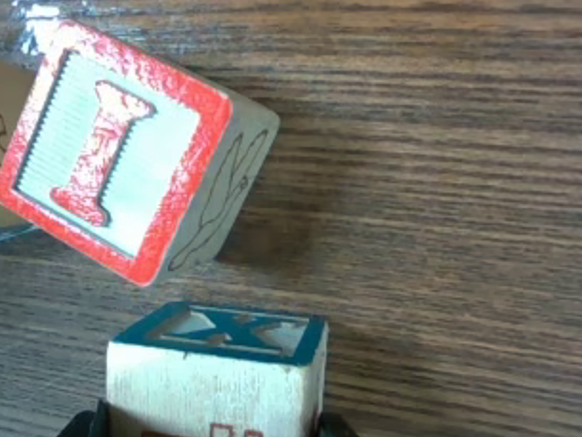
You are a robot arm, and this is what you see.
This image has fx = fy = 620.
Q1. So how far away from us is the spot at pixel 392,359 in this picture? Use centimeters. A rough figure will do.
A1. Its depth is about 11 cm.

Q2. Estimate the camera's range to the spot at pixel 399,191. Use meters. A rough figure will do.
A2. Depth: 0.11 m.

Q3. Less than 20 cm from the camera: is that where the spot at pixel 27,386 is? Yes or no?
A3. Yes.

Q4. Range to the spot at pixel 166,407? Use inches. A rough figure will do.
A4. The spot at pixel 166,407 sits about 3 in away.

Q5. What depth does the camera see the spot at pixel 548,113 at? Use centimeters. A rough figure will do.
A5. About 10 cm.

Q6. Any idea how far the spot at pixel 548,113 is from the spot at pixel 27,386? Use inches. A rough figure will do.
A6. Estimated: 4 in.

